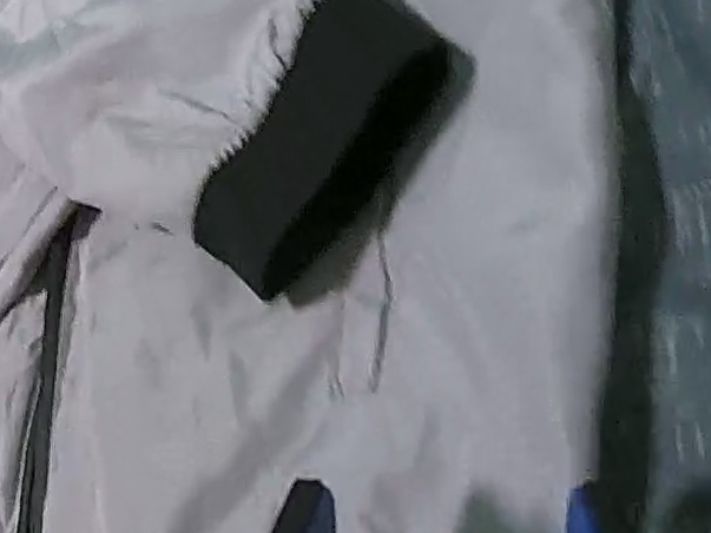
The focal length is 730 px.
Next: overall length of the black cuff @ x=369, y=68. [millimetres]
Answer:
92
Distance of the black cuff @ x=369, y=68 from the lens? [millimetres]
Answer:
198
